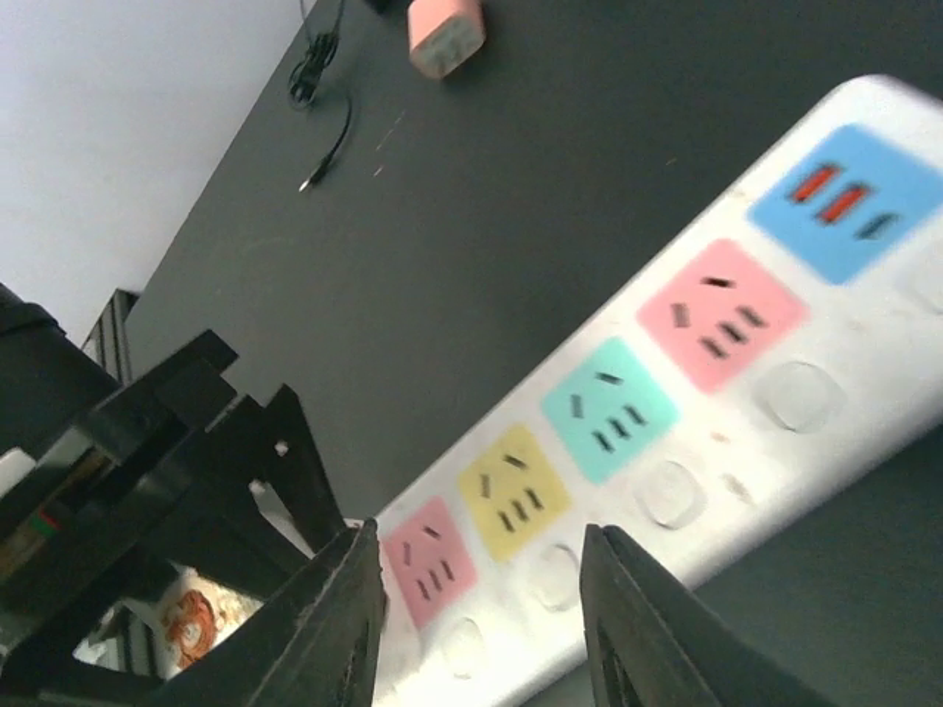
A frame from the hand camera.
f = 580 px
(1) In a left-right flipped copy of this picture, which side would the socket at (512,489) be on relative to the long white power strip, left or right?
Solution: right
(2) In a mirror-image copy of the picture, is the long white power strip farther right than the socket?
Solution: no
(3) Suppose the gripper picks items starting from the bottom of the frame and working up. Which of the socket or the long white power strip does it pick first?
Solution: the socket
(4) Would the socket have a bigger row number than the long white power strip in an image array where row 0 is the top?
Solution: yes
